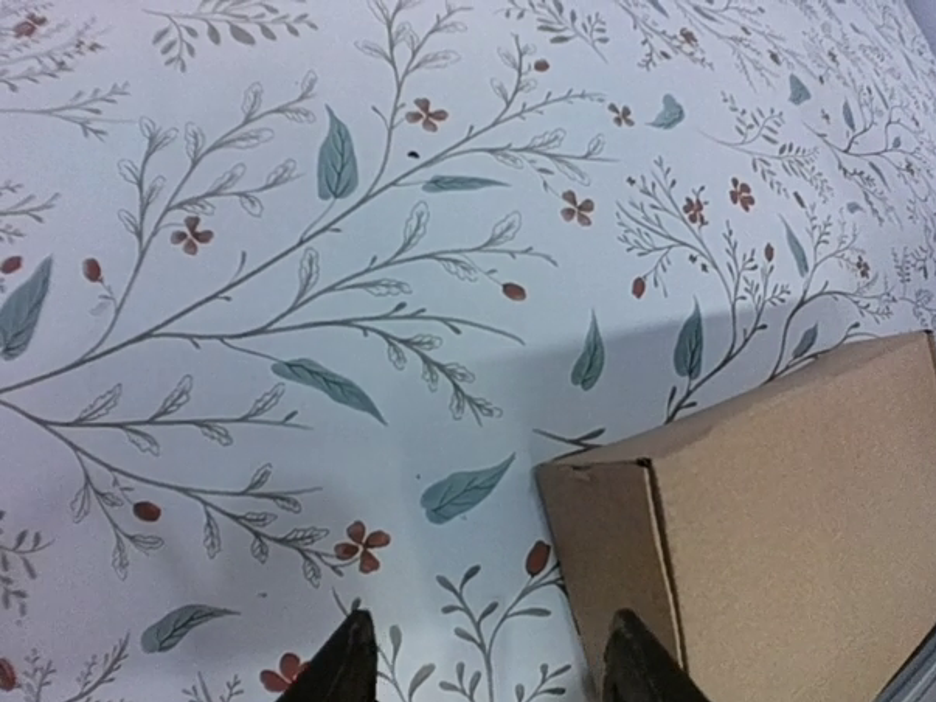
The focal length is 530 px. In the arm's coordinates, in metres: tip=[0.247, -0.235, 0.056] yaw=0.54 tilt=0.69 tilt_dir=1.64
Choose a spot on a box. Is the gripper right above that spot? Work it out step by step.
Box: pixel (773, 527)
Going straight down, the gripper lands at: (425, 576)
Error right in the picture ≈ 0.082 m
Error up in the picture ≈ 0.015 m
Picture right, in the arm's axes = (cos(yaw), sin(yaw)) = (cos(0.54), sin(0.54)) = (0.858, 0.514)
Picture up, in the arm's axes = (-sin(yaw), cos(yaw)) = (-0.514, 0.858)
Move = error right * picture right + error up * picture up = 0.082 * (0.858, 0.514) + 0.015 * (-0.514, 0.858) = (0.063, 0.055) m
Target = tip + move = (0.247, -0.235) + (0.063, 0.055) = (0.310, -0.180) m
Length of the move = sqrt(0.063^2 + 0.055^2) = 0.084 m
Lined up (within 0.02 m)? 0.084 >= 0.02, so no
